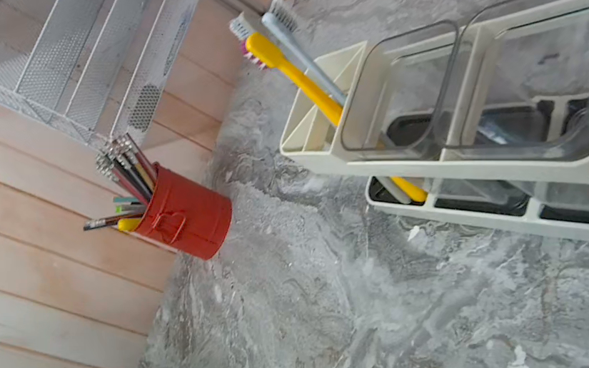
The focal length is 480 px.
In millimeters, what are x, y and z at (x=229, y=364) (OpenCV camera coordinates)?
(-76, 190, 544)

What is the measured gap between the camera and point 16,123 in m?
0.703

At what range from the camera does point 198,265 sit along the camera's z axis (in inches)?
27.62

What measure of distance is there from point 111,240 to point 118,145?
23.6cm

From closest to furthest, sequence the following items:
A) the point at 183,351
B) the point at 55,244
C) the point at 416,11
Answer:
the point at 416,11, the point at 183,351, the point at 55,244

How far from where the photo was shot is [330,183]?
51.2 cm

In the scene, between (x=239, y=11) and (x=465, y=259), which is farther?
(x=239, y=11)

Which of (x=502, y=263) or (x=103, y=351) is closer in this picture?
(x=502, y=263)

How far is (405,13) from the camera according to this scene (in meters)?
0.512

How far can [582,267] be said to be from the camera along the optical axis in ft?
0.934

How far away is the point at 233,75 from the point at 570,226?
0.716m

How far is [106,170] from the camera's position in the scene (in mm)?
588

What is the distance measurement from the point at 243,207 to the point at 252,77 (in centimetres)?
25.2

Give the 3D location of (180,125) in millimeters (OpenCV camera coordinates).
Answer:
(-207, -97, 835)

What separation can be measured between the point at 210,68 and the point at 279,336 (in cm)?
53.7

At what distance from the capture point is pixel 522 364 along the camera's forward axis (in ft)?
0.959

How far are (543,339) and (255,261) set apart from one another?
34.7 centimetres

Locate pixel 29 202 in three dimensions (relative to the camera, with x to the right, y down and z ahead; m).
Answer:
(-0.409, 0.027, 0.709)

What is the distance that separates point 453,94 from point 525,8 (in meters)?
0.049

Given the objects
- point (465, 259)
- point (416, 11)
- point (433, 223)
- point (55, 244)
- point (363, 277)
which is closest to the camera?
point (465, 259)

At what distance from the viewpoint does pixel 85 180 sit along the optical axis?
2.475 ft

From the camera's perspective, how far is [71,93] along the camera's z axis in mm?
692

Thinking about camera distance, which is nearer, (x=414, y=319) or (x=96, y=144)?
(x=414, y=319)
